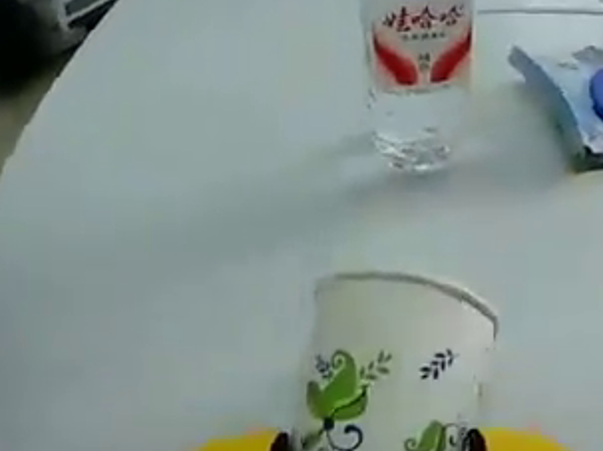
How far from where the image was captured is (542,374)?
0.154 metres

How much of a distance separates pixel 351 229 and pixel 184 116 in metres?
0.188

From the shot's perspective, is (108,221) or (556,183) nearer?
(556,183)

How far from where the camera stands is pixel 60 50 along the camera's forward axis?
2.835 meters

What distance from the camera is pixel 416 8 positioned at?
15.8 centimetres

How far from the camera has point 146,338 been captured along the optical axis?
8.27 inches

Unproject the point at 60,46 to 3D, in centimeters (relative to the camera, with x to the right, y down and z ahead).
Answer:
(-202.8, -144.6, 280.5)

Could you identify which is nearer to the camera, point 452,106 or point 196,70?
point 452,106

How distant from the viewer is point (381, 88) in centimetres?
20.0

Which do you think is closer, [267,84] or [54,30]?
[267,84]

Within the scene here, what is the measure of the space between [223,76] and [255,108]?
72mm

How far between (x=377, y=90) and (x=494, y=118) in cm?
10.8

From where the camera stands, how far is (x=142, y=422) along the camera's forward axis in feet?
0.592

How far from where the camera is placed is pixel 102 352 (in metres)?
0.210

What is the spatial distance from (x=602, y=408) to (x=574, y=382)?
0.019 metres

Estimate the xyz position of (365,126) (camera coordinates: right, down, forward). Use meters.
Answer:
(0.042, -0.067, 0.277)

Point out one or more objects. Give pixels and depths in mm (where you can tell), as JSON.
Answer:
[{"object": "clear plastic water bottle", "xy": [418, 18]}, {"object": "white counter", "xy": [168, 171], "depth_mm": 291}]

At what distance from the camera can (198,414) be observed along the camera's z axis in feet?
0.586
